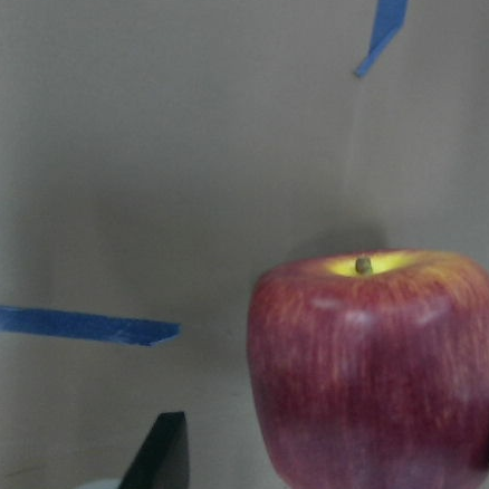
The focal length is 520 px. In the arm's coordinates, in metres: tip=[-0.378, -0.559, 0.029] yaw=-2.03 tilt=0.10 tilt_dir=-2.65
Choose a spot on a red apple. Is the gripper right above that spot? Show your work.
Red apple: pixel (377, 350)
Where the gripper would land: (342, 421)
Gap right in the image ≈ 0.006 m
Gap up in the image ≈ 0.032 m
Image right, in the arm's axes = (cos(yaw), sin(yaw)) = (cos(-2.03), sin(-2.03)) = (-0.443, -0.896)
Image up, in the arm's axes = (-sin(yaw), cos(yaw)) = (0.896, -0.443)
Move = gap right × image right + gap up × image up = 0.006 × (-0.443, -0.896) + 0.032 × (0.896, -0.443) = (0.026, -0.020) m
Target = tip + move = (-0.378, -0.559) + (0.026, -0.020) = (-0.352, -0.579) m
Length of the move = √(0.026² + (-0.020)²) = 0.033 m
Lined up (within 0.02 m)? 0.033 ≥ 0.02, so no
